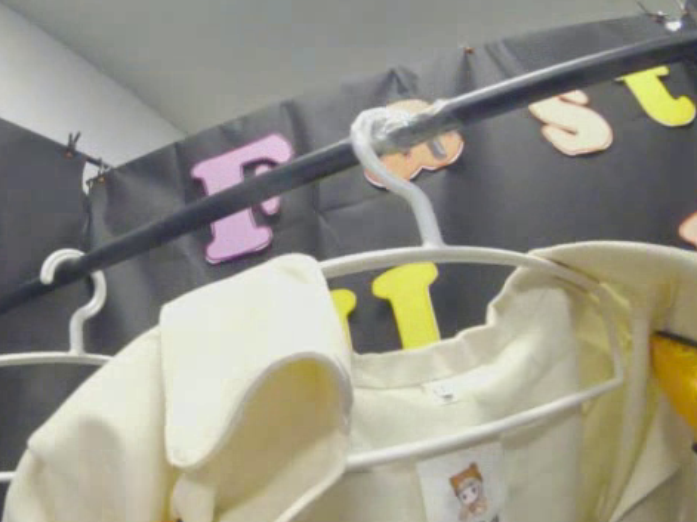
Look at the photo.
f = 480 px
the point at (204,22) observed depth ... 208.5 centimeters
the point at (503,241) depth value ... 97.4 centimeters
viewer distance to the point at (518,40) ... 100.3 centimeters
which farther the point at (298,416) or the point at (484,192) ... the point at (484,192)
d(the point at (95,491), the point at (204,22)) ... 252.9 centimeters
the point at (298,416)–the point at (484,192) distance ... 96.9 centimeters
